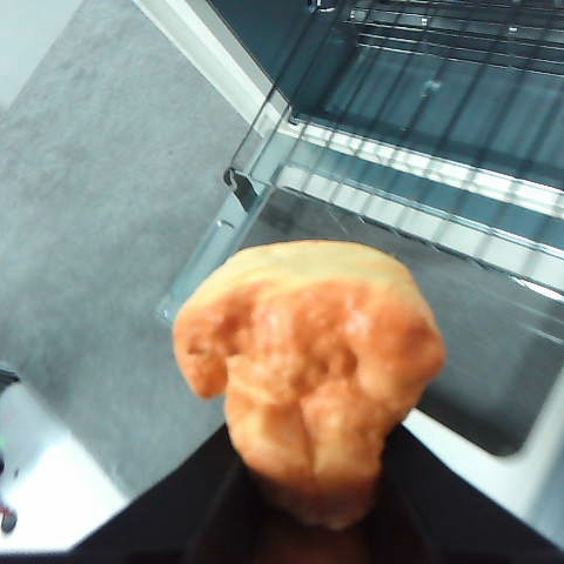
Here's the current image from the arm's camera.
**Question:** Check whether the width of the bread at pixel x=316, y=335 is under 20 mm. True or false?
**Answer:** false

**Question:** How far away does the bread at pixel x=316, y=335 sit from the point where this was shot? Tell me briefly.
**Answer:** About 81 mm.

